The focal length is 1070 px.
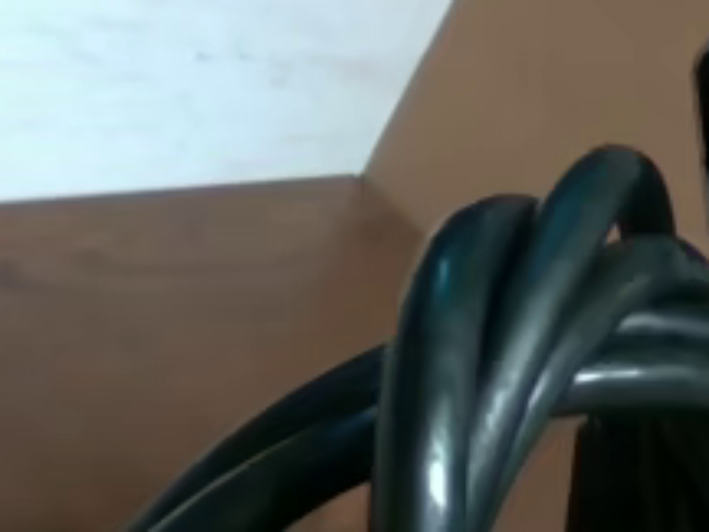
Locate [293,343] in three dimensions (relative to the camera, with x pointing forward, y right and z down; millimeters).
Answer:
(824, -46, 58)

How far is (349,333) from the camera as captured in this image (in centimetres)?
86.9

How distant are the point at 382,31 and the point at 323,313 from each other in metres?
0.293

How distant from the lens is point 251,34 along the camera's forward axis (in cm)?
87.3

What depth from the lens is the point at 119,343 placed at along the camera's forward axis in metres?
0.733

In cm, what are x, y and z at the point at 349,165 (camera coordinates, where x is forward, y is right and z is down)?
(110.5, -0.5, -10.4)

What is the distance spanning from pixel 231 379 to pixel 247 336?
0.183 ft

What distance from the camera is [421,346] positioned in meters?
0.077

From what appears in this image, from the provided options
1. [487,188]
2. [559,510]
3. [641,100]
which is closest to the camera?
[559,510]

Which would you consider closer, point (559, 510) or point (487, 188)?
point (559, 510)

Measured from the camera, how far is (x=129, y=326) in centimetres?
75.0

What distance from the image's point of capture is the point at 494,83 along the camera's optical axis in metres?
1.020

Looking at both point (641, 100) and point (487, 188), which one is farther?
point (487, 188)

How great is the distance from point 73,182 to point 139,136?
64 millimetres

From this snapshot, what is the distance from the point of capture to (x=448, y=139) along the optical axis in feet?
3.472

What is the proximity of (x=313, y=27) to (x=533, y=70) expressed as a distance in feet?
0.711

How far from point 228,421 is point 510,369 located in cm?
65.2

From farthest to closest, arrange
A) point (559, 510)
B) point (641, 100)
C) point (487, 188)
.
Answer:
point (487, 188), point (641, 100), point (559, 510)

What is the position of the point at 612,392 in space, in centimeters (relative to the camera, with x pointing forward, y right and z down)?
(8.8, 2.1, 1.0)

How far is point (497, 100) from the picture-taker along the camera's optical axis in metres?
1.019

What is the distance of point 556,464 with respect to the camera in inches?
33.32

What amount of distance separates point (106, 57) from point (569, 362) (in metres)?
0.744
